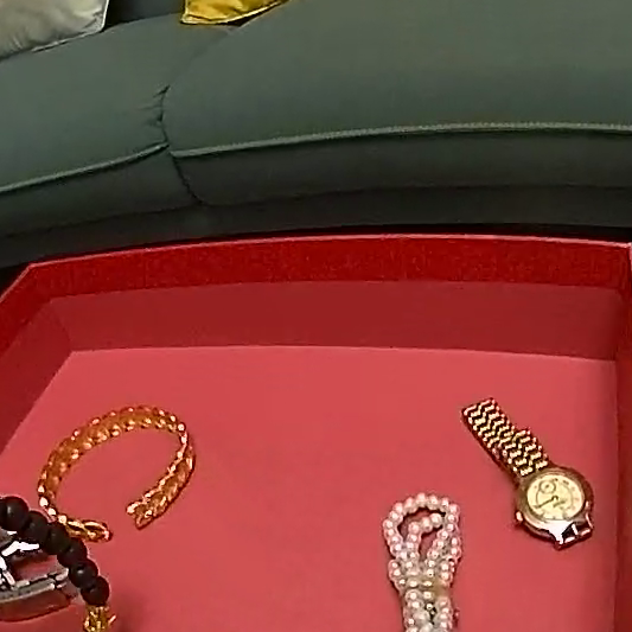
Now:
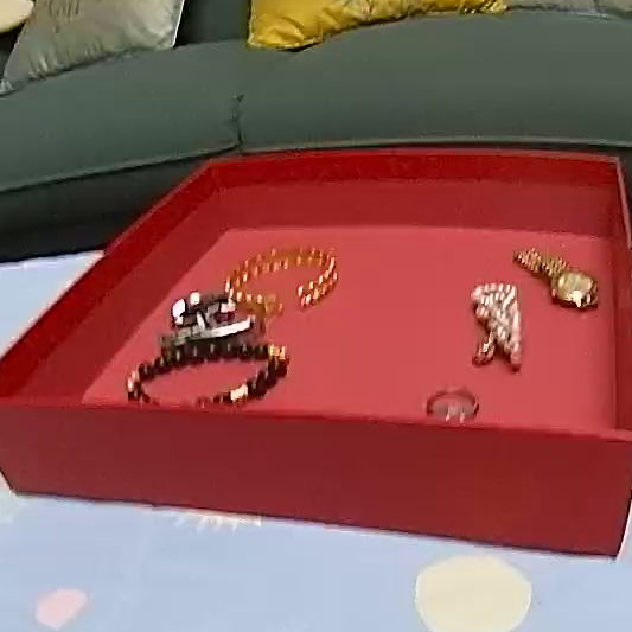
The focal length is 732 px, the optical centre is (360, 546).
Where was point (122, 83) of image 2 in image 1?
[41, 80]
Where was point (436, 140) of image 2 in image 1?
[397, 130]
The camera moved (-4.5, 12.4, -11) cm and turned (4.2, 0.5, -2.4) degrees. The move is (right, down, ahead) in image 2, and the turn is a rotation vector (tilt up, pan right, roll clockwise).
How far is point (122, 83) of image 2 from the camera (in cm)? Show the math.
Same point in image 1: (41, 80)
Lens distortion: too large to triangulate
Estimated depth ~ 91.4 cm
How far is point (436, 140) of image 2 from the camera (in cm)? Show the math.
Same point in image 1: (397, 130)
Lens distortion: too large to triangulate
Estimated depth ~ 76.3 cm
